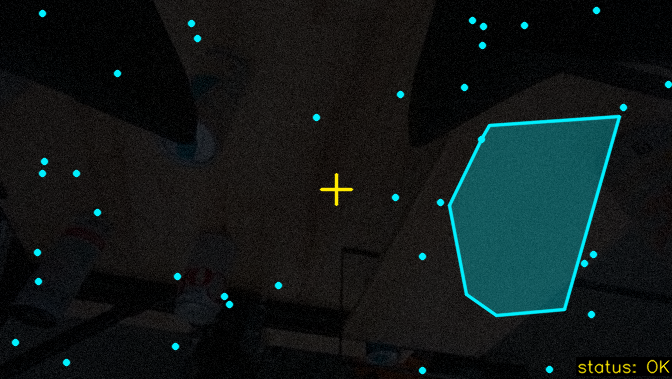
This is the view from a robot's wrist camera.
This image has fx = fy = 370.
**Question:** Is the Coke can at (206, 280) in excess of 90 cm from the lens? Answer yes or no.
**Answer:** No.

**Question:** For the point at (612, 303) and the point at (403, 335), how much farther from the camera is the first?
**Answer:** ~172.1 cm.

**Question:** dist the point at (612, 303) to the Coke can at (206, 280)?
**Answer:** ~252.4 cm.

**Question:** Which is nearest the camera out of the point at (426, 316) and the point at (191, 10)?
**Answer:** The point at (191, 10).

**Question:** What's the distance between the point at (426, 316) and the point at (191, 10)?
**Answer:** ~41.4 cm.

